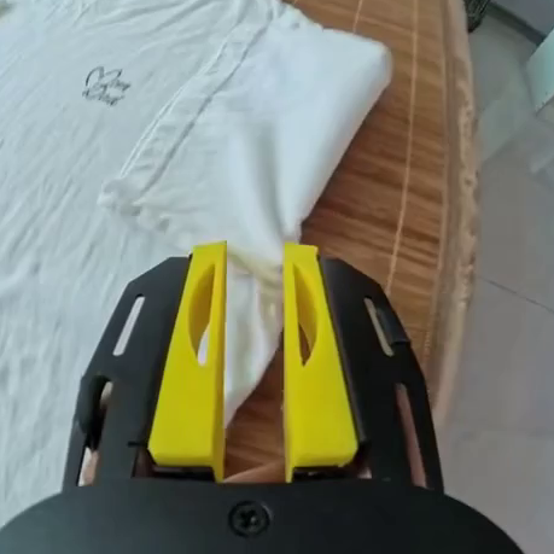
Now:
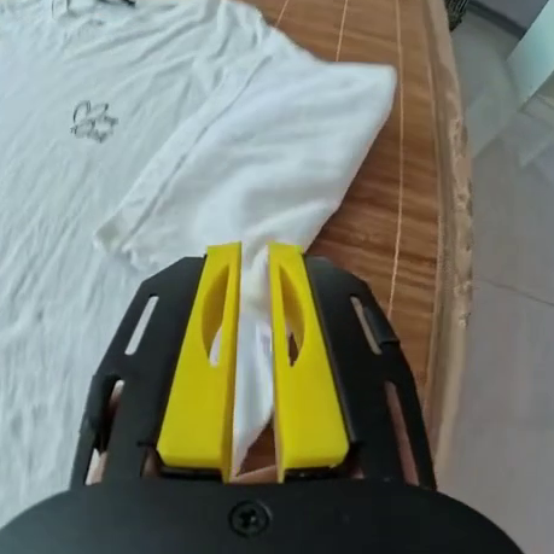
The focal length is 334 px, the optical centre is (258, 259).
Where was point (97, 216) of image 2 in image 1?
[101, 175]
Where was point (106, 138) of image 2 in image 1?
[117, 102]
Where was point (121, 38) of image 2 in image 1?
[138, 9]
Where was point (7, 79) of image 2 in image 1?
[23, 44]
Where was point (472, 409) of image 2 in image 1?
[467, 411]
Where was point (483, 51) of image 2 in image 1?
[501, 55]
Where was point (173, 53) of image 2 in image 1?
[188, 26]
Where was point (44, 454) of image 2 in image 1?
[28, 404]
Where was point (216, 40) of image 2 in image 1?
[232, 15]
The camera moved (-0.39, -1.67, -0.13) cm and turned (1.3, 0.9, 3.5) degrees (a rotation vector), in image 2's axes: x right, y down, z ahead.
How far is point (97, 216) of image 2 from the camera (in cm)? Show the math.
Match in image 1: (101, 175)
Lens distortion: too large to triangulate
Estimated depth ≈ 21.3 cm
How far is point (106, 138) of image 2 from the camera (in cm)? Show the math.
Match in image 1: (117, 102)
Lens distortion: too large to triangulate
Estimated depth ≈ 23.8 cm
